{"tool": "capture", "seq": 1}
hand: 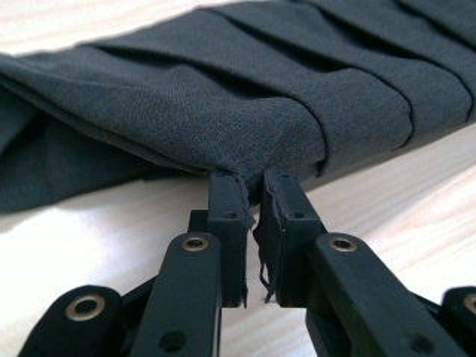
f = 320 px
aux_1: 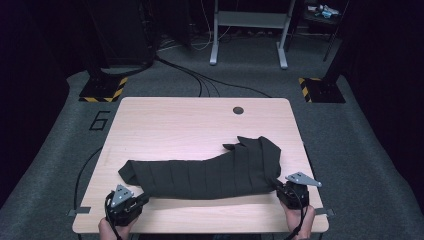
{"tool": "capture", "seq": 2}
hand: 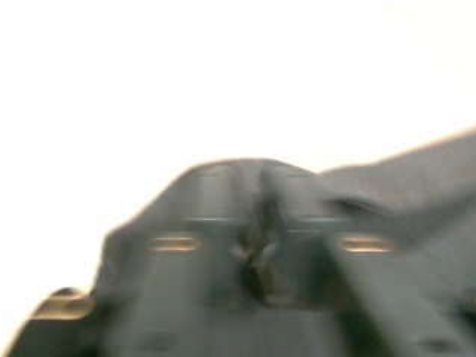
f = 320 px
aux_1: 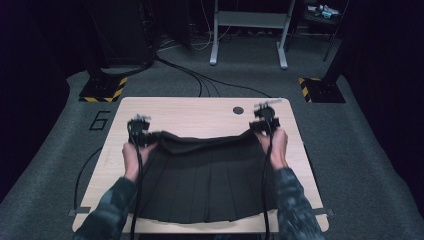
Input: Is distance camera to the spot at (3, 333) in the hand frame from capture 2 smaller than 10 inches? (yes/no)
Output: Yes
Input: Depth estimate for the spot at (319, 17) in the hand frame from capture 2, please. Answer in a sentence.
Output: It's about 14.1 inches away.
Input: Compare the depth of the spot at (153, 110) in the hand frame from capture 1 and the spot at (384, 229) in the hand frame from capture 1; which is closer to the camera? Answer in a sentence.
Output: The spot at (153, 110) in the hand frame from capture 1 is in front.
